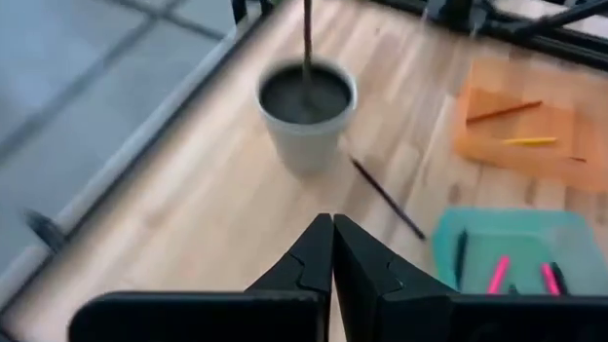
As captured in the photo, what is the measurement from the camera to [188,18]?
2.11 meters

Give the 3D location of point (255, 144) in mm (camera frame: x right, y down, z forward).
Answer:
(-83, -45, 544)

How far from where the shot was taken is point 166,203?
495mm

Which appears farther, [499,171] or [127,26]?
[127,26]

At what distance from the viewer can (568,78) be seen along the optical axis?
539mm

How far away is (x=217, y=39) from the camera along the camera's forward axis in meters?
2.01

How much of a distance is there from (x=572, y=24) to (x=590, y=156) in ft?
1.09

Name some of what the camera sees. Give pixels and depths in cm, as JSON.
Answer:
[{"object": "dark pencil", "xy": [386, 198], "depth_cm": 48.9}]

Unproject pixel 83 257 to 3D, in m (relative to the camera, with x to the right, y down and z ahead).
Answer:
(-0.319, 0.125, 0.454)

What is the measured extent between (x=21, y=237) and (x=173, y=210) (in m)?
1.42

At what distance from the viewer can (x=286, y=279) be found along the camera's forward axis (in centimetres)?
6.2

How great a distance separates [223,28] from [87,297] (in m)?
1.97

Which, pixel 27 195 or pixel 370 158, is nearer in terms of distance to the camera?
pixel 370 158

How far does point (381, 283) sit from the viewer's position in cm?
6.2

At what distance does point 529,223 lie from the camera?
42.9 centimetres

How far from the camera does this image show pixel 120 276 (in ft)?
1.45

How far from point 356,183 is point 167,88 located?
1.65 m

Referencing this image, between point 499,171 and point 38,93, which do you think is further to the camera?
point 38,93
